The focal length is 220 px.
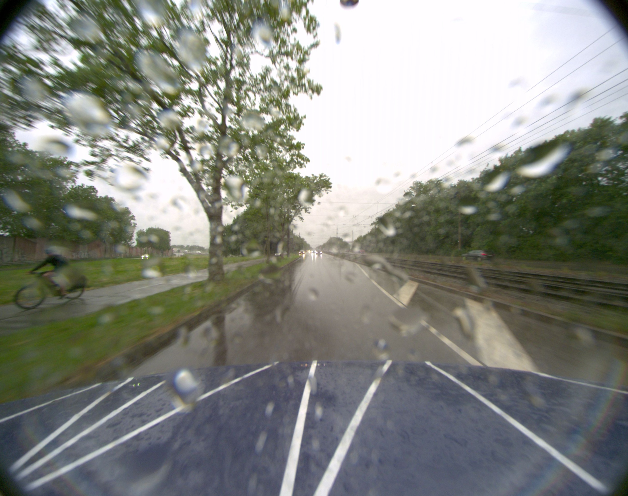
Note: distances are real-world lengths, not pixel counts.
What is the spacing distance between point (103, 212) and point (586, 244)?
7720cm

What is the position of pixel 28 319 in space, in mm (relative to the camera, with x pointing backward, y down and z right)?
(-5945, 1869, -7716)

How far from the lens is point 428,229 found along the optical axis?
4574 cm

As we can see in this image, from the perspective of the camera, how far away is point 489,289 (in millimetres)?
8357

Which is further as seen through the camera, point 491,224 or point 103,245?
point 103,245

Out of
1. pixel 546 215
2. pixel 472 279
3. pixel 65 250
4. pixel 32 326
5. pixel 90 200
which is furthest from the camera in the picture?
pixel 90 200

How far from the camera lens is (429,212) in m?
48.5

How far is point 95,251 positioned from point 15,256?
25491mm

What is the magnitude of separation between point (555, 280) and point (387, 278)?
7607 millimetres

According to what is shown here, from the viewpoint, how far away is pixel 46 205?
33102 mm

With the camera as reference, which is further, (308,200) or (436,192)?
(436,192)

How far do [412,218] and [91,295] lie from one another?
2242 inches

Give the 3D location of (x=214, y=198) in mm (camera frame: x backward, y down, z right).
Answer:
(-8686, -2034, -3972)

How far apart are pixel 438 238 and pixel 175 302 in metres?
49.1

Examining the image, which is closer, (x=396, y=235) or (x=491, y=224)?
(x=491, y=224)

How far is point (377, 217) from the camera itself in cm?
7725

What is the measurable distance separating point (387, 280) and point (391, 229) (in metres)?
62.6

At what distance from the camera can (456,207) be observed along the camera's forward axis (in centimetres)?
4395

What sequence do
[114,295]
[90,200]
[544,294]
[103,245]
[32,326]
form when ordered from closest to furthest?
[32,326] → [544,294] → [114,295] → [90,200] → [103,245]

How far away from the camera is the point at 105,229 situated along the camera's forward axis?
55.5 meters

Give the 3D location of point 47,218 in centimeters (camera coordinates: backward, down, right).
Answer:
(-3629, -522, -4414)

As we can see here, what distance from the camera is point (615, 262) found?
1967cm

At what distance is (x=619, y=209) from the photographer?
1881 cm
